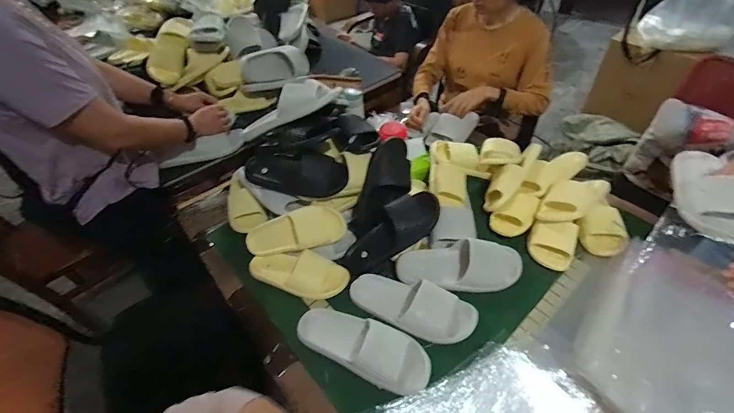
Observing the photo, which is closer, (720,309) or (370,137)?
(720,309)

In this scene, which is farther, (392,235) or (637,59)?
(637,59)

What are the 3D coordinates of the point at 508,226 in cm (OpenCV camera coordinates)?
(35.3, 5.1, 88.5)

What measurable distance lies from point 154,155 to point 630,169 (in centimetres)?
153.4

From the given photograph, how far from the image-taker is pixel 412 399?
645 millimetres

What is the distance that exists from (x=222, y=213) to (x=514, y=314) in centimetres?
84.7

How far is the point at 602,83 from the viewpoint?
1909mm

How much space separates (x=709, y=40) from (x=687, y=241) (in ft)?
4.085

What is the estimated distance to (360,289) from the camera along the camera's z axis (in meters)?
0.814

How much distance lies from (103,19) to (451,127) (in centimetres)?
167.0

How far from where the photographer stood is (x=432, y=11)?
69.46 inches

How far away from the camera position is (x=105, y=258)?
4.163ft

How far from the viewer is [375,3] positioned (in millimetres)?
1800

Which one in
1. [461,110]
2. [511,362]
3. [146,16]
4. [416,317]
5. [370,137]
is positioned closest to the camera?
[511,362]

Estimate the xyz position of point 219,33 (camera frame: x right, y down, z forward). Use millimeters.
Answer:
(-497, -585, 1197)

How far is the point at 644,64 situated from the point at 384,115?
1.457 meters

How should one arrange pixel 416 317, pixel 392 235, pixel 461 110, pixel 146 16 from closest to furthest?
pixel 416 317
pixel 392 235
pixel 461 110
pixel 146 16

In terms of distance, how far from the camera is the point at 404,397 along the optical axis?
651mm

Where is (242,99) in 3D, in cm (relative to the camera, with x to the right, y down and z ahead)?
(-40.7, -35.0, 116.2)

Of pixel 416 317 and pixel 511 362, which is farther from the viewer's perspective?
pixel 416 317

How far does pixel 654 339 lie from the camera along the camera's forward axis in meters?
0.665

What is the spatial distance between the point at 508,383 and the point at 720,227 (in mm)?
495

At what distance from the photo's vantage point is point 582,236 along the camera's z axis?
84.7 cm
